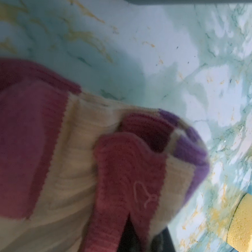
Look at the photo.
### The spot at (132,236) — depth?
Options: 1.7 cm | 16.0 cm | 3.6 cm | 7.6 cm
7.6 cm

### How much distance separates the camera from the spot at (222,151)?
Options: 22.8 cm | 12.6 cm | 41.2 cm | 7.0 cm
22.8 cm

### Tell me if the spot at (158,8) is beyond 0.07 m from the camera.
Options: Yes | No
Yes

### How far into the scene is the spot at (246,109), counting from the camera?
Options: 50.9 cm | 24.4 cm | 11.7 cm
24.4 cm

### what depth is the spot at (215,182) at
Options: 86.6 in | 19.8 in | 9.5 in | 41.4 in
9.5 in

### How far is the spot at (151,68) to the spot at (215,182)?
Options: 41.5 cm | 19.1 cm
19.1 cm

